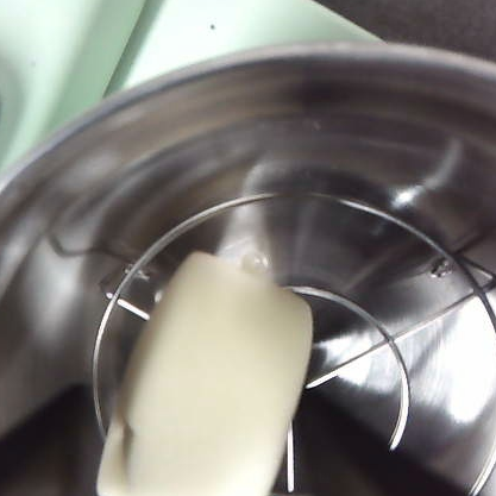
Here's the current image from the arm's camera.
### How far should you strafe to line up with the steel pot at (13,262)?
3.4 centimetres to the left

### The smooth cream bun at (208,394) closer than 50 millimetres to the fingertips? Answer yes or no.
Yes

